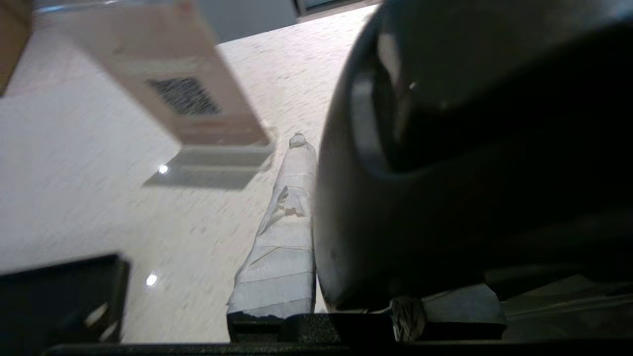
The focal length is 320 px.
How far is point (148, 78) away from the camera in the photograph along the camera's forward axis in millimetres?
233

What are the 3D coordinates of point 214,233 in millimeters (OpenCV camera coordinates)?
(-90, 47, 271)

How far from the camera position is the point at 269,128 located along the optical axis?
0.314 metres

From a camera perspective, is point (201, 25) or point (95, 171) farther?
point (95, 171)

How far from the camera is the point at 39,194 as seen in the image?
338mm

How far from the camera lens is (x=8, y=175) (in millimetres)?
361

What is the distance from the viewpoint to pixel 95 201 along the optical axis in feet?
1.041

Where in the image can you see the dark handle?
[421, 207]

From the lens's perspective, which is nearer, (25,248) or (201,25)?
(201,25)

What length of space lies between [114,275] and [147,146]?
0.453 ft

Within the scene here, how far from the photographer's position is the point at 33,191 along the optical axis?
13.47 inches

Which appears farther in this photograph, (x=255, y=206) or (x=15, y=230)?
(x=15, y=230)

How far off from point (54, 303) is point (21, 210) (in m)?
0.132

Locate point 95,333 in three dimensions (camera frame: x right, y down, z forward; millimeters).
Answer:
(-166, 115, 232)

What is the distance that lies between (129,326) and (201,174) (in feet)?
0.455

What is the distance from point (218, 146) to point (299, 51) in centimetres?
14.4

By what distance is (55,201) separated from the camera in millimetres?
328

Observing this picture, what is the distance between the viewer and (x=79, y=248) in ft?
0.965
